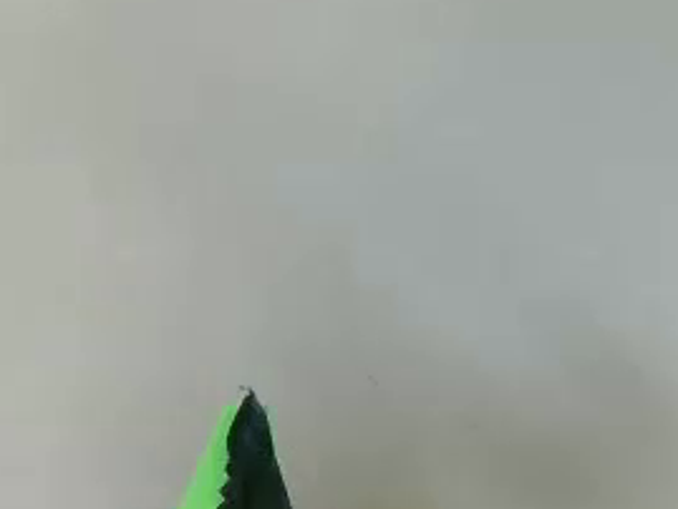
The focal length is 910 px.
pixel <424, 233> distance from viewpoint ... 254mm.
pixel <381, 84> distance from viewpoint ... 257mm.
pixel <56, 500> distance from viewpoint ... 256mm.
